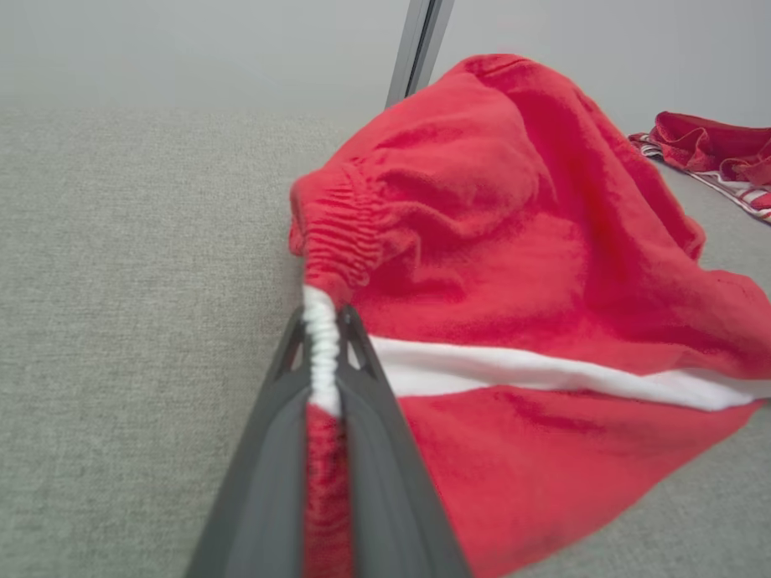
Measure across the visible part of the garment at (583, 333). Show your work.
Actual span ≈ 18.7 cm
Edges: (421, 91), (675, 469)
Span in the image = sqrt((675 - 421)^2 + (469 - 91)^2) = 455 px
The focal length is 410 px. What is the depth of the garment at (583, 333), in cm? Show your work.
Depth = focal length * actual span / span in the image = 410 * 18.7 / 455 = 16.9 cm
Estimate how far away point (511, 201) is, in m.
0.17
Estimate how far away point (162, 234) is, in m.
0.20
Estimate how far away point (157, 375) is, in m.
0.15
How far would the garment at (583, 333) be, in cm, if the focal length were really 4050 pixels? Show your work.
Depth = focal length * actual span / span in the image = 4050 * 18.7 / 455 = 166.5 cm
